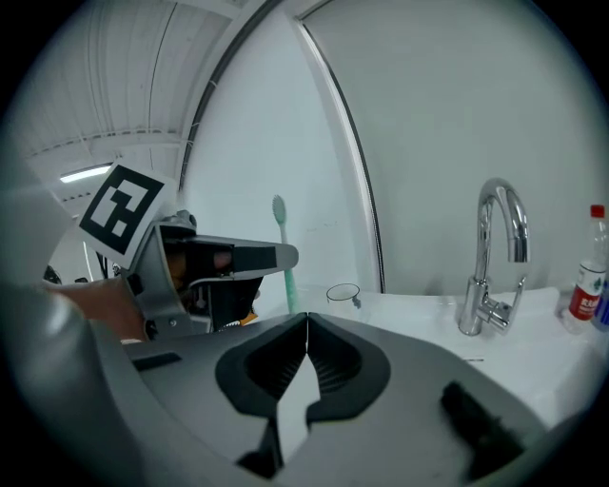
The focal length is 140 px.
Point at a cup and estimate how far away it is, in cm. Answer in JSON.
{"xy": [342, 295], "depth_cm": 33.2}
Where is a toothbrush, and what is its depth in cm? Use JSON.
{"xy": [290, 291], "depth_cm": 16.2}
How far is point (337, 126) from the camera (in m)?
0.37
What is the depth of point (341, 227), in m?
0.37
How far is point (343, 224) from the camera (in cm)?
36.7
